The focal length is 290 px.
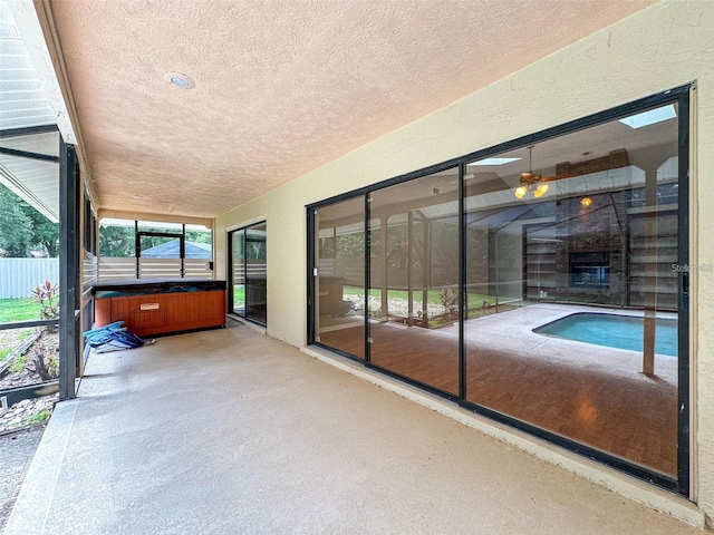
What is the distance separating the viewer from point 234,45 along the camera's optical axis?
1.78 meters

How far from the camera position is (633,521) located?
1447 millimetres

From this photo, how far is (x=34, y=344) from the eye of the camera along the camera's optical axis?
2.83m

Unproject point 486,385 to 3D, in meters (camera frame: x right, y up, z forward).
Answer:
(1.30, -1.17, 2.93)

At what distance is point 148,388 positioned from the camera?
302 cm

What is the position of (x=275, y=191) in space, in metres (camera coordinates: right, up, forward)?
(-1.43, 1.33, 5.13)

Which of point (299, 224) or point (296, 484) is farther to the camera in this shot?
point (299, 224)

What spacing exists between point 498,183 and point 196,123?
3987 millimetres

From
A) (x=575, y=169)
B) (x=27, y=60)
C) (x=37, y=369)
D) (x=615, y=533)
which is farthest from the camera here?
(x=575, y=169)

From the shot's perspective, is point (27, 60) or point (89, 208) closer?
point (27, 60)

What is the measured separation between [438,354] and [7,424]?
4166 mm

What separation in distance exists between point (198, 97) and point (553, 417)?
3818mm

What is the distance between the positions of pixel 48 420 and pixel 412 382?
3.12 m

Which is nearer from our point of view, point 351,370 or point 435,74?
point 435,74

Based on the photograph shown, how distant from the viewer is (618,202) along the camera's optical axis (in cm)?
432

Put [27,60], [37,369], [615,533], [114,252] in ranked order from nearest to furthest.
[615,533]
[27,60]
[37,369]
[114,252]

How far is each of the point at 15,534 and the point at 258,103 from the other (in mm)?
2911

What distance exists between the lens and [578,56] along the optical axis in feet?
5.86

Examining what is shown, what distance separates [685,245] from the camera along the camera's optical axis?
1492 mm

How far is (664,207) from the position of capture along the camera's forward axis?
2193 mm

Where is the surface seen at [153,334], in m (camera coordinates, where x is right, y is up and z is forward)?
(-3.51, -1.16, 5.07)

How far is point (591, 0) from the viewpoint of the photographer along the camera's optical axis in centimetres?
150

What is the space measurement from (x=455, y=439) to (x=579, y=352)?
118 inches
